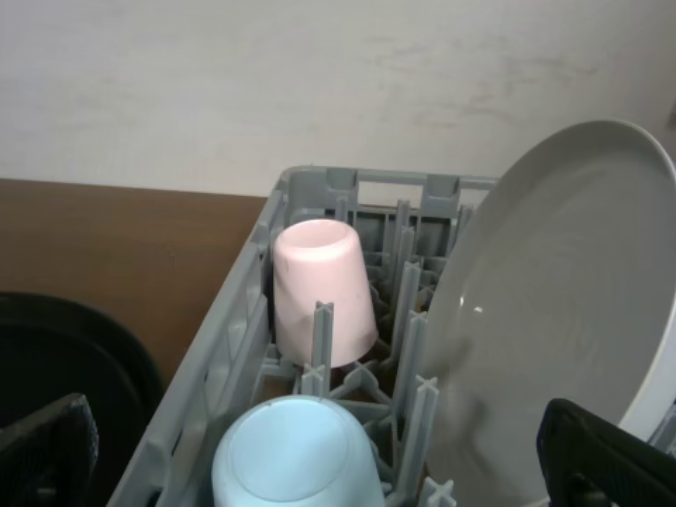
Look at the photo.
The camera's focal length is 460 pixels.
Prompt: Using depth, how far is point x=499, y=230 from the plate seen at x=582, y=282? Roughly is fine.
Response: 79 mm

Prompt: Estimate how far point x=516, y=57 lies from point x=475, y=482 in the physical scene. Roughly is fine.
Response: 467 mm

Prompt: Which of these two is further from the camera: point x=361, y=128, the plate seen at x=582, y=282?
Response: point x=361, y=128

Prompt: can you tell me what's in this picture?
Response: a grey plastic rack on a brown surface holds two upside-down cups and a large pale plate, with a round black item off to the left.

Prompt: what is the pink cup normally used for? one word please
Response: drinking

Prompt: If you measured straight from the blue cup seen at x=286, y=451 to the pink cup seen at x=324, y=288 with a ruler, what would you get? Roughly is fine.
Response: 137 mm

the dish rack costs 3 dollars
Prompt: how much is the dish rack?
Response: 3 dollars

